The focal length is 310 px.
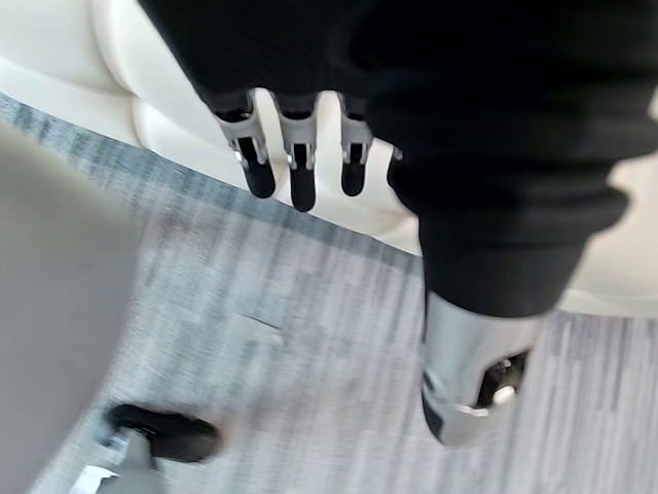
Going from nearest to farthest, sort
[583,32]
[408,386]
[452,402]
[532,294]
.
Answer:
[583,32] → [532,294] → [452,402] → [408,386]

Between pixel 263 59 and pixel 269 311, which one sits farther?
pixel 269 311

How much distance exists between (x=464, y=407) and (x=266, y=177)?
13.5 centimetres

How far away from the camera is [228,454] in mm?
572

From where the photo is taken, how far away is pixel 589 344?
100.6 centimetres

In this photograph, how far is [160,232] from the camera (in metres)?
0.569

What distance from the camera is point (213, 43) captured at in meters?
0.062

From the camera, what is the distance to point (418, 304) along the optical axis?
774 mm

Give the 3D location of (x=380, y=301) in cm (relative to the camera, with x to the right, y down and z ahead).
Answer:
(9.9, 10.7, 73.3)

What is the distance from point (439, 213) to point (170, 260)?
1.986 ft

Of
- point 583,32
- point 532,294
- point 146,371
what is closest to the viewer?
point 583,32

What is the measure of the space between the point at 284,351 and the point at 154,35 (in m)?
0.542

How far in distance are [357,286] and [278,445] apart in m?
0.355

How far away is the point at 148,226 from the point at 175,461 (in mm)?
412

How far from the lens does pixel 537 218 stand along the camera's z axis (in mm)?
55

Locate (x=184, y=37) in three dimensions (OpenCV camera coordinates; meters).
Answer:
(-0.030, -0.043, 0.061)

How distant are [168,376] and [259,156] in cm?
54.7

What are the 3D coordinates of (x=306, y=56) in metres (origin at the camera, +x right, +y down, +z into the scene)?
(-0.006, -0.039, 0.062)

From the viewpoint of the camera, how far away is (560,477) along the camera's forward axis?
91.1cm

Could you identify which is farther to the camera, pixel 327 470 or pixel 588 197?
pixel 327 470

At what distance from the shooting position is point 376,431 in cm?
69.6

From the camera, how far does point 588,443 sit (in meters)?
0.968

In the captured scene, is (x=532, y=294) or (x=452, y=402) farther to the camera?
(x=452, y=402)
